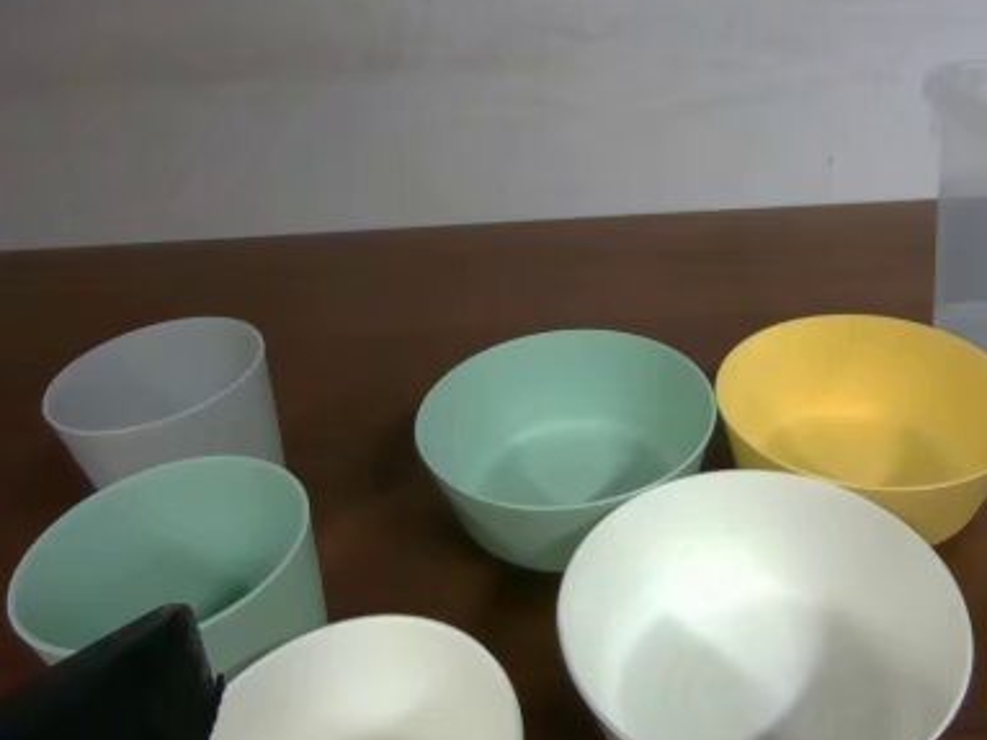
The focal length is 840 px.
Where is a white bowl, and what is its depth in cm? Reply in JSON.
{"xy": [766, 622], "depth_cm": 28.4}
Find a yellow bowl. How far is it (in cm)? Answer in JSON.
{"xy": [869, 403], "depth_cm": 38.9}
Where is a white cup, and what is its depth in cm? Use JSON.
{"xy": [372, 723], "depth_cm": 24.0}
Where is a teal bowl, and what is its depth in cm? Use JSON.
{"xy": [568, 421], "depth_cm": 39.3}
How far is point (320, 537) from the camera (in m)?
0.35
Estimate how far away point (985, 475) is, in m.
0.29
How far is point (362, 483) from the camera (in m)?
0.38
